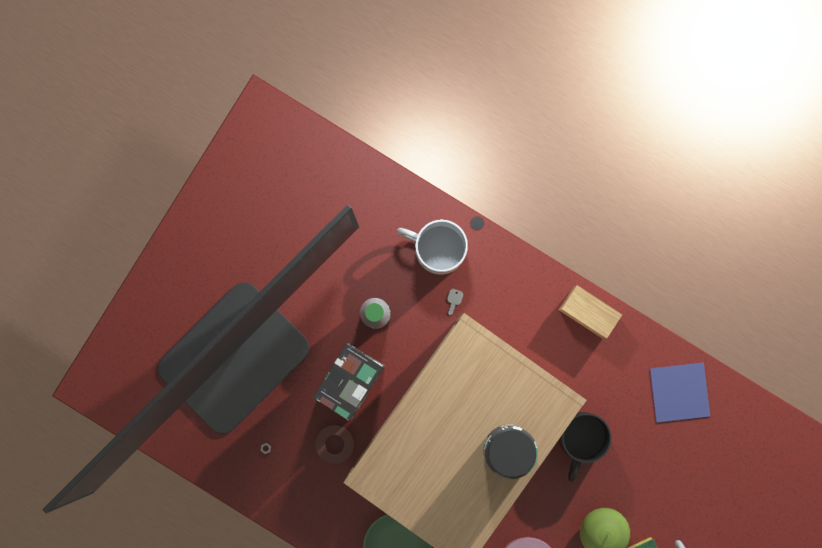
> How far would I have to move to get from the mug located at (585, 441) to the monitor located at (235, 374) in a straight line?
Around 0.60 metres.
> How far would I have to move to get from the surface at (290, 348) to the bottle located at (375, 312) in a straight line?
Around 0.19 metres.
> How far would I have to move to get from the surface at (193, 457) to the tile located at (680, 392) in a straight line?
Around 0.82 metres.
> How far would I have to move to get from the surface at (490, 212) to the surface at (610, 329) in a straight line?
Around 0.75 metres.
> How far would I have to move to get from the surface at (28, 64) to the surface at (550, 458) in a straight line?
Around 1.42 metres.
